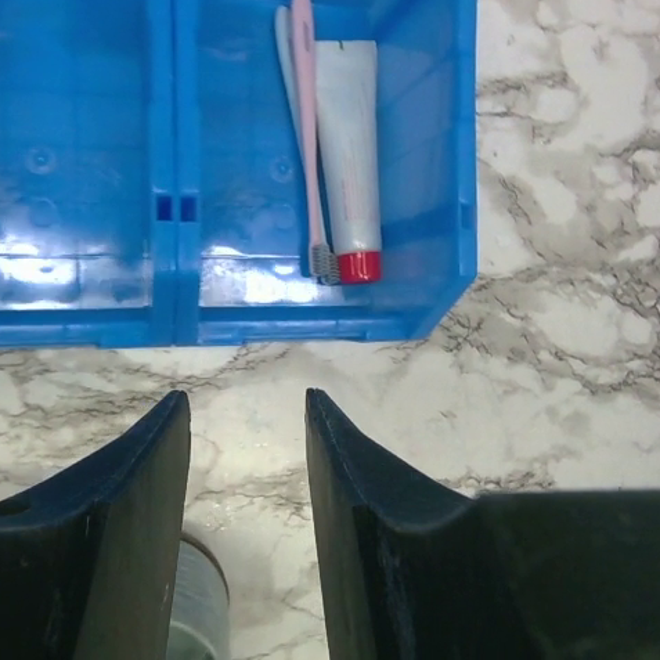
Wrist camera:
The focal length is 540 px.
How far to the left or right of where the gripper is pointing is the blue bin at (57,169)?

It comes to 124mm to the left.

Tell me how far the end effector's fingertips are from the tube at (345,64).

About 295mm from the tube at (345,64).

